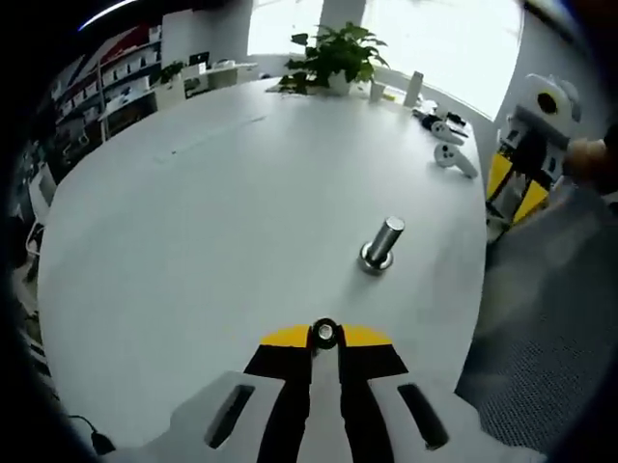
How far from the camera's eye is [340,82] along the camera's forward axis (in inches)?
25.48

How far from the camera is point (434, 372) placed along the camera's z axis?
0.146 m

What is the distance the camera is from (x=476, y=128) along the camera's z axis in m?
1.493

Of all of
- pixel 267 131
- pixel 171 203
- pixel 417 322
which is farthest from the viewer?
pixel 267 131

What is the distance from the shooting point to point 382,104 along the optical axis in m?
0.761

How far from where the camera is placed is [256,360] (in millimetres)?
66

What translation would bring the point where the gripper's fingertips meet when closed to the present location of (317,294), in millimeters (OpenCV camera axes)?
(-2, 7, 67)

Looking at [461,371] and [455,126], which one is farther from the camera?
[455,126]

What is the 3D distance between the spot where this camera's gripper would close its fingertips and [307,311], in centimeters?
6.0

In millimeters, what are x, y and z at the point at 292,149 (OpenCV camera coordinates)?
(-56, -160, 357)

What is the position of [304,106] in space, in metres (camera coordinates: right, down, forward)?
(-0.056, -0.409, 0.556)

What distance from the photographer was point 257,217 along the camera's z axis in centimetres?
24.3

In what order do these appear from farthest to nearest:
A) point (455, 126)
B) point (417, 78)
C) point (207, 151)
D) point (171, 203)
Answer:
point (455, 126)
point (417, 78)
point (207, 151)
point (171, 203)

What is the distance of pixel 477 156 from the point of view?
0.589 metres

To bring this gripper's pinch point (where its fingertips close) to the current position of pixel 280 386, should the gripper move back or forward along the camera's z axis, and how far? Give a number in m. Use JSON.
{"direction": "back", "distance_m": 0.072}

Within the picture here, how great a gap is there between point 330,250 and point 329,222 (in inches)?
1.64

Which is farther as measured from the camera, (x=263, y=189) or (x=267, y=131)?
(x=267, y=131)

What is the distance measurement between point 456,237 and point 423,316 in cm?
15.4

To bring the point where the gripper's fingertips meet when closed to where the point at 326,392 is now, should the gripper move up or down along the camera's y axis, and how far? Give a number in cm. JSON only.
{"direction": "down", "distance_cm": 8.1}

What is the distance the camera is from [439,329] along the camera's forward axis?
0.177 metres

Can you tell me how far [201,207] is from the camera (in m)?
0.241

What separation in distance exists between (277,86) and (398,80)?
1863mm

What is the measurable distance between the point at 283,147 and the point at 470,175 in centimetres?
45.8

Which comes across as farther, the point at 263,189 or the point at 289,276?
the point at 263,189

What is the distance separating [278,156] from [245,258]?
0.208m

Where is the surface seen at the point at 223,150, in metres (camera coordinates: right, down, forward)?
(-0.190, -0.162, 0.336)

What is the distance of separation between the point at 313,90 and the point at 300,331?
32.80 inches
